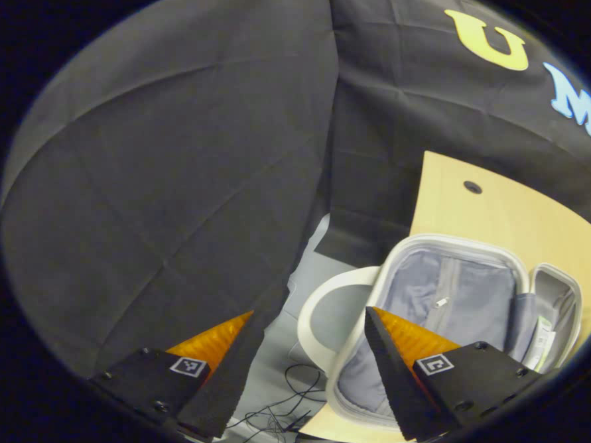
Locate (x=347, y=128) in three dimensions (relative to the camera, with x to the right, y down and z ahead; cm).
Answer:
(25.0, -53.1, 94.5)

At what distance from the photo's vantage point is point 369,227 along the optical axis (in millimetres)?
1267

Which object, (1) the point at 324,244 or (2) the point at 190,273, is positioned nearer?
(2) the point at 190,273

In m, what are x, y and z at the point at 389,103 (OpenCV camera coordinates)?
(0.399, -0.589, 0.728)

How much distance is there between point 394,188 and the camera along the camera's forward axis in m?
0.990

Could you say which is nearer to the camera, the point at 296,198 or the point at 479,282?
the point at 479,282

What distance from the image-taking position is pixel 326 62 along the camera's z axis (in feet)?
2.205

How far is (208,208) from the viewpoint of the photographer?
468mm

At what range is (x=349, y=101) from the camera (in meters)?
0.837

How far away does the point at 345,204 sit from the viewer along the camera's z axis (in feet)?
4.176

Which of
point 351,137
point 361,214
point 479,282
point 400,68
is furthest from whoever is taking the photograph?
point 361,214

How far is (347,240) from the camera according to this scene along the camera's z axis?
4.650 feet

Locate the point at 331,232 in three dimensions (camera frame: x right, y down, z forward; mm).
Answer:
(253, 89, 1486)

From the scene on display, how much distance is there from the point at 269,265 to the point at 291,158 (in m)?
0.475

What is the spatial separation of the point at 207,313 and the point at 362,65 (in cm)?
124.6

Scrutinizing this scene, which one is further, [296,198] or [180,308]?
[296,198]

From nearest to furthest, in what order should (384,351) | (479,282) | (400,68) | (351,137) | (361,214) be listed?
(384,351)
(479,282)
(400,68)
(351,137)
(361,214)

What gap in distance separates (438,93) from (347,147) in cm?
56.9

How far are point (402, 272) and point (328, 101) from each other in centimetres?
90.5

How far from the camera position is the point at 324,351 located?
7.67 inches

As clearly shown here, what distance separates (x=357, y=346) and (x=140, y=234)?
405 mm

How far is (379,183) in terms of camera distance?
3.376ft

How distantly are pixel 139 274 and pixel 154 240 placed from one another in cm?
8.8
